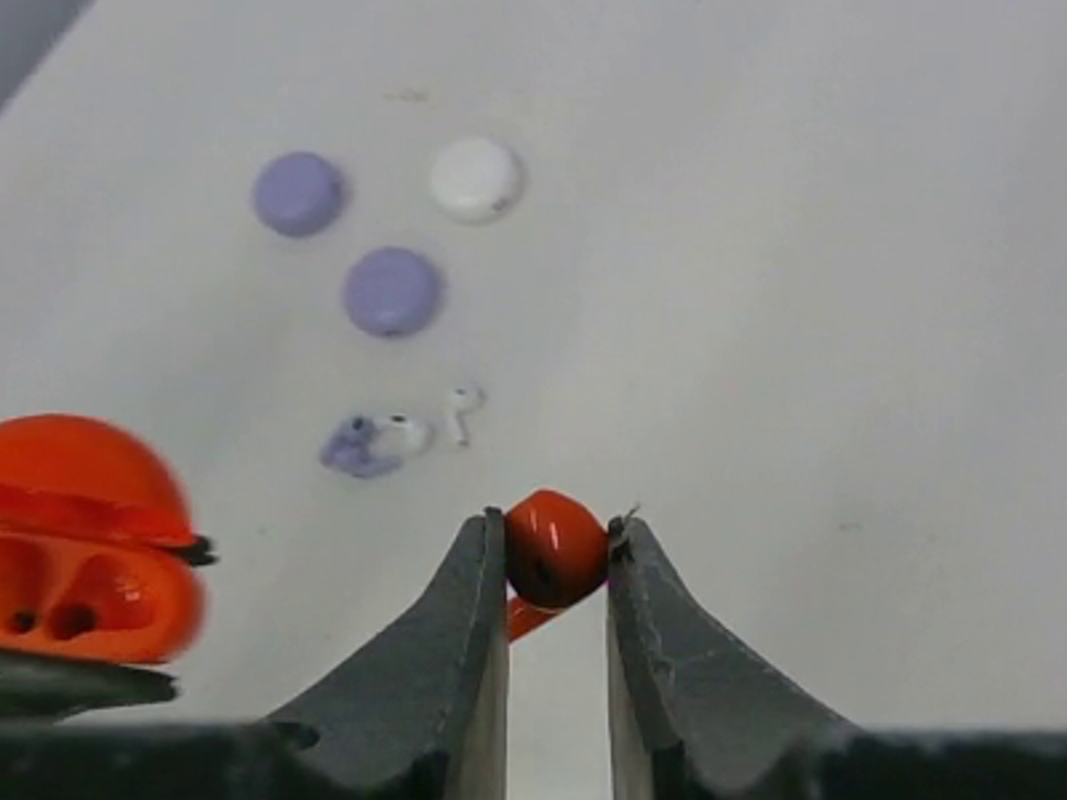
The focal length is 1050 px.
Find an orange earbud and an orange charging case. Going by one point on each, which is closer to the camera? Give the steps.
Orange earbud: pixel (556, 542), depth ≈ 13.8 cm
Orange charging case: pixel (62, 574), depth ≈ 18.0 cm
Compare the depths: 13.8 < 18.0
Closer: orange earbud
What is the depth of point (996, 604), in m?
0.433
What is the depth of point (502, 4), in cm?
62.0
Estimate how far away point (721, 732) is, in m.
0.075
